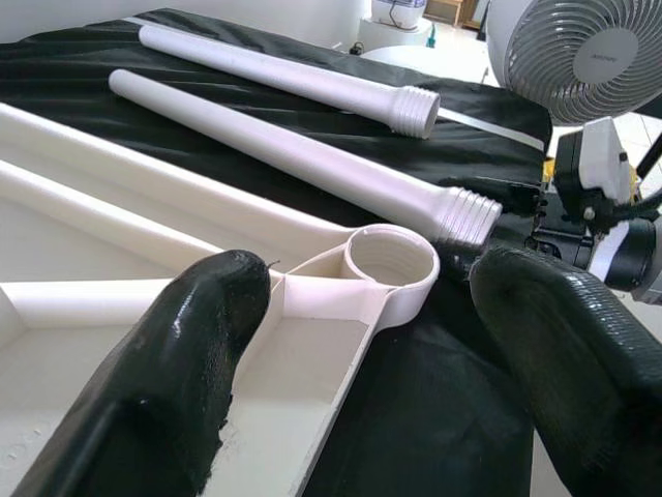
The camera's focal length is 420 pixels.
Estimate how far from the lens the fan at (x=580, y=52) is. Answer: around 55.1 cm
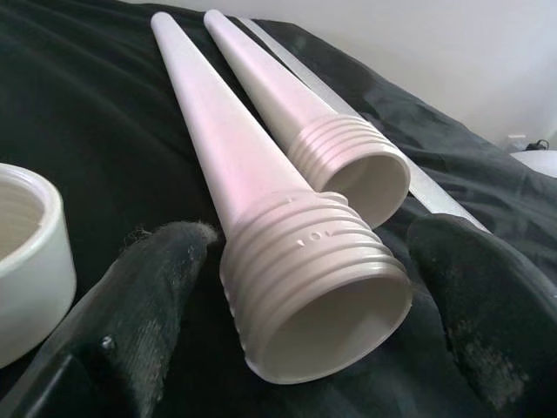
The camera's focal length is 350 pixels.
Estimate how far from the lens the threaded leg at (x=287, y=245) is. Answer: around 8.7 cm
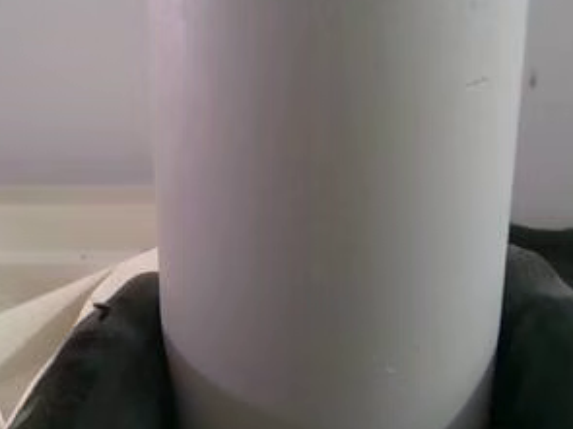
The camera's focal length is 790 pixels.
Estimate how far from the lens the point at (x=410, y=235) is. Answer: around 6.5 cm
